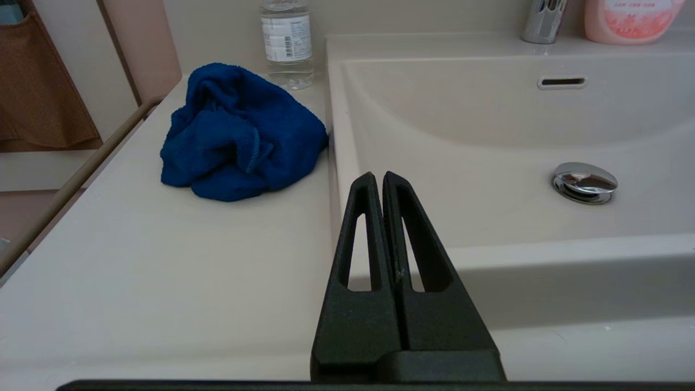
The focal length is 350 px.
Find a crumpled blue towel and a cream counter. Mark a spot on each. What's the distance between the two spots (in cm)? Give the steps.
Crumpled blue towel: at (238, 133), depth ≈ 26.6 cm
Cream counter: at (136, 260), depth ≈ 25.5 cm
Offset across the image ≈ 11.9 cm
Depth offset = 26.6 − 25.5 = 1.1 cm
Total distance = √(offset across the image² + depth offset²) = √(11.9² + 1.1²) = 12.0 cm
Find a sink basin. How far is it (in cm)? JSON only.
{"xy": [467, 146], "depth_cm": 49.2}
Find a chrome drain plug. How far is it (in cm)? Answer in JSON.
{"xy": [584, 182], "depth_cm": 42.2}
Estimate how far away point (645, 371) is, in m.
0.191
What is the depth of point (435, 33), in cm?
54.6
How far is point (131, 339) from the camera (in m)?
0.207
